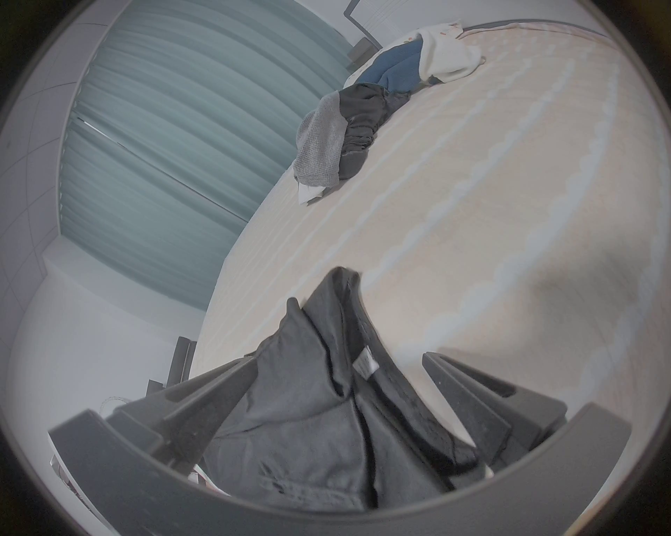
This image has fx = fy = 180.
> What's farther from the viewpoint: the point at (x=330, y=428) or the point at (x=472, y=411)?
the point at (x=330, y=428)
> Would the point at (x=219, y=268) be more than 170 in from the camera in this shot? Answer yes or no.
no
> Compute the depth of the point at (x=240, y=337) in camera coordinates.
13.7 in
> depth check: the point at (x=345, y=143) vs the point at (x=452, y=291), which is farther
the point at (x=345, y=143)
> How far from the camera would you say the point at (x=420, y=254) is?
5.4 in
